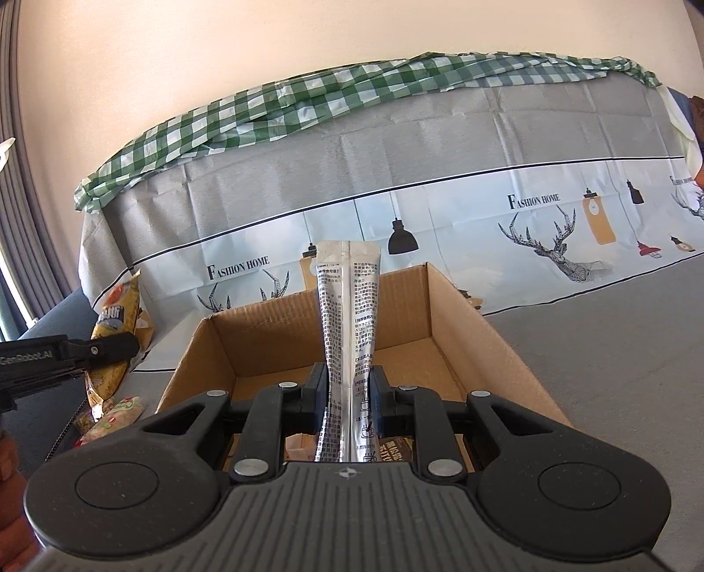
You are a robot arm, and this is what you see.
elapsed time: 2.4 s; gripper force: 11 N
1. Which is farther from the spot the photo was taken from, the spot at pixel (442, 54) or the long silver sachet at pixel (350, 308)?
The spot at pixel (442, 54)
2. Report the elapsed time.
2.4 s
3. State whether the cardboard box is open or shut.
The cardboard box is open.
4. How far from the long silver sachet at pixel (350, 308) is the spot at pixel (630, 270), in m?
0.624 m
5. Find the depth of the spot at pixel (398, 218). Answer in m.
0.609 m
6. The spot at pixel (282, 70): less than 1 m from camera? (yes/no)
Yes
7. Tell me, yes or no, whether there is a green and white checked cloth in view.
Yes, a green and white checked cloth is in view.
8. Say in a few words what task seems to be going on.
packing or unpacking snack packets
